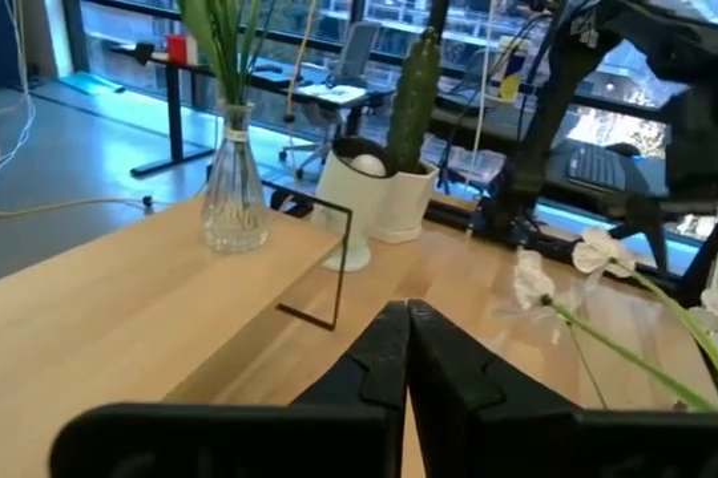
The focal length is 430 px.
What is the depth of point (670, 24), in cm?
50.3
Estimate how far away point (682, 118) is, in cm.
45.3
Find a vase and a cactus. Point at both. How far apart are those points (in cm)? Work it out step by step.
Vase: pixel (234, 213), depth ≈ 43.4 cm
Cactus: pixel (420, 68), depth ≈ 69.6 cm
Difference across the image ≈ 33.9 cm
Depth difference = 69.6 - 43.4 = 26.2 cm
Straight-line distance = sqrt(difference across the image^2 + depth difference^2) = sqrt(33.9^2 + 26.2^2) = 42.8 cm
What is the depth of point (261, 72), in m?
2.408
